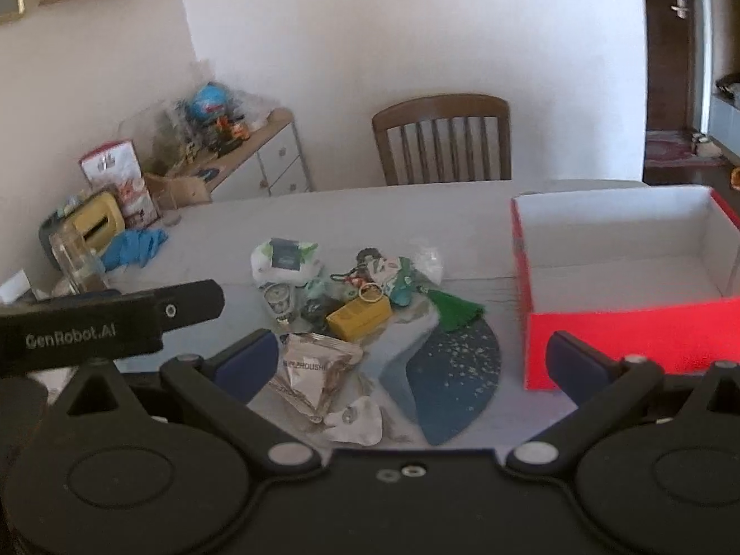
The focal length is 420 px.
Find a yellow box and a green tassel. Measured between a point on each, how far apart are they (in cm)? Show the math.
Yellow box: pixel (356, 318), depth ≈ 48.7 cm
Green tassel: pixel (456, 313), depth ≈ 50.7 cm
Difference across the image ≈ 12.0 cm
Depth difference = 50.7 − 48.7 = 2.0 cm
Straight-line distance = √(difference across the image² + depth difference²) = √(12.0² + 2.0²) = 12.2 cm
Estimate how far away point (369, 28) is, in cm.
128.6
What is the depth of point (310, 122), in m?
1.496
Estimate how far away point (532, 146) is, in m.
1.450
